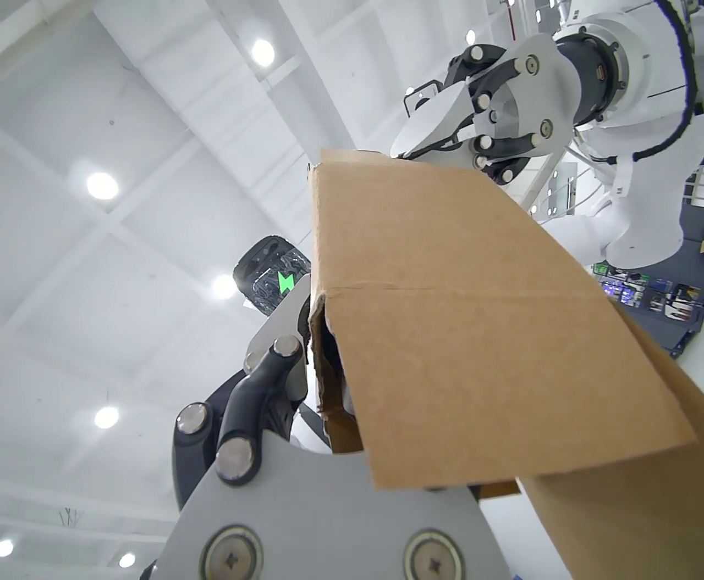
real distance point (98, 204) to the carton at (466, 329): 19.3 feet
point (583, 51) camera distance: 0.5 feet
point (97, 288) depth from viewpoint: 14.1 feet
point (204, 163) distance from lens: 14.4 feet
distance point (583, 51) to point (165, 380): 19.9 feet
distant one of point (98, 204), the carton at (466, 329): point (98, 204)
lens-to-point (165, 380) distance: 15.8 feet
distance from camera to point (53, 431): 13.1 feet
